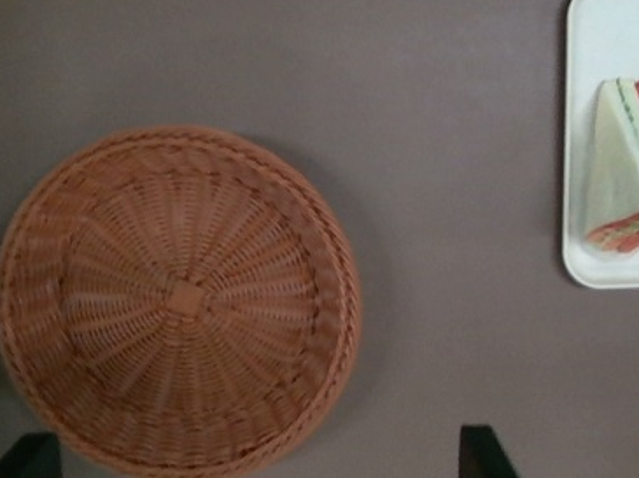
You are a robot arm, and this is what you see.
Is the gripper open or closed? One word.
Open
Let me check the distance from pixel (x=594, y=433) to the sandwich at (x=638, y=163).
The distance is about 261mm.
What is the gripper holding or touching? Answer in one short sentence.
The gripper isn't holding anything.
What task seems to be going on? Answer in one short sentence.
The robot may be about to move the sandwich from the white tray to the wicker basket, though it hasn't picked anything up.
does the camera sit more than 1000mm from pixel (x=93, y=55)
Write 1 for yes and 0 for no.
0
Estimate depth: the round reddish-brown wicker basket at (x=177, y=302).
It's 588mm away.
Find the real distance, not the image one, between the round reddish-brown wicker basket at (x=177, y=302) and pixel (x=436, y=450).
270mm or so.
